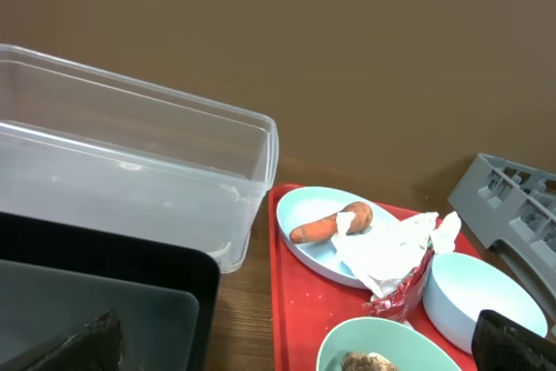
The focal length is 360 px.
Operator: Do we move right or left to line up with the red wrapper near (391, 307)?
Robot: right
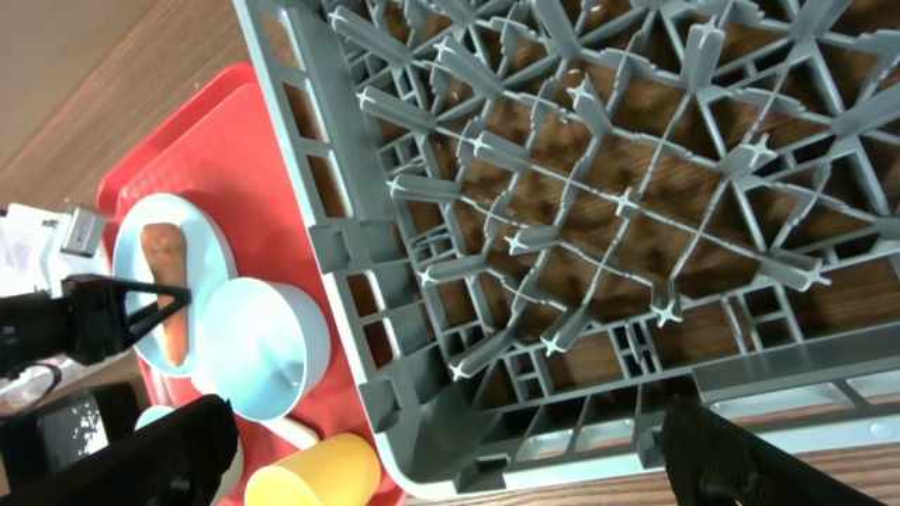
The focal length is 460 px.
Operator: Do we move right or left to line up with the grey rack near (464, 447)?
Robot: right
